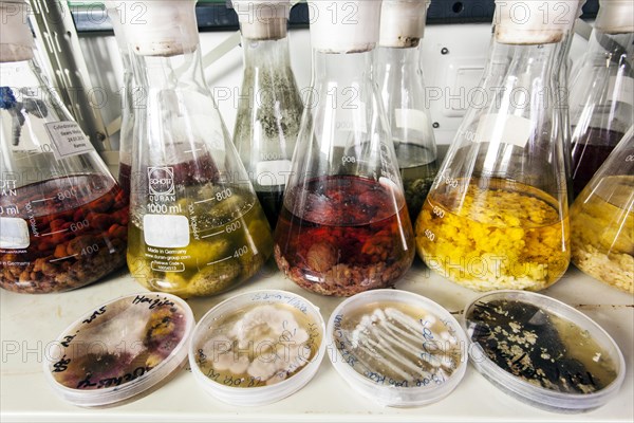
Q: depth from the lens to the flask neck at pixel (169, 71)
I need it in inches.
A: 13.1 inches
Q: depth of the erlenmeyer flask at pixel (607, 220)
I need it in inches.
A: 14.0 inches
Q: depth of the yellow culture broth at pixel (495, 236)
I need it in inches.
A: 13.4 inches
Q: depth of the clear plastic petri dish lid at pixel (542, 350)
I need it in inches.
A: 12.1 inches
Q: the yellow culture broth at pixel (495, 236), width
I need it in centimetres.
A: 11.2 centimetres
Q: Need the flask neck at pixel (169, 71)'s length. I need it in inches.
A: 1.9 inches
